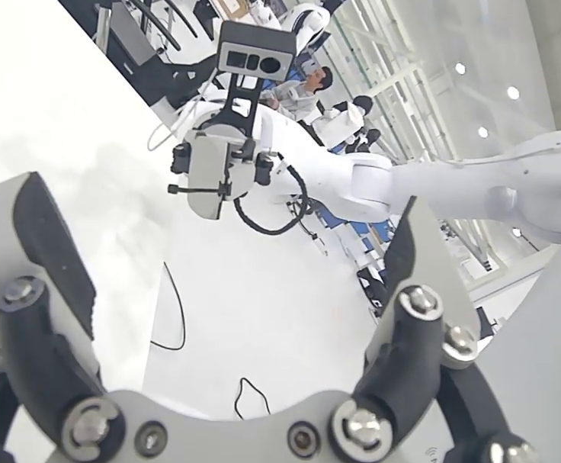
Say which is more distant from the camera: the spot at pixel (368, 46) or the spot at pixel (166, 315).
the spot at pixel (368, 46)
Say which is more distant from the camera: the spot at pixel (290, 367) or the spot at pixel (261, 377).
the spot at pixel (290, 367)
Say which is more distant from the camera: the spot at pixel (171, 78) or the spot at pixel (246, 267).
the spot at pixel (246, 267)
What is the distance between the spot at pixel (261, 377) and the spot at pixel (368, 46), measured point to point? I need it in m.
5.75 metres
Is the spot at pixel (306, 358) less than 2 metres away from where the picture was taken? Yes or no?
no
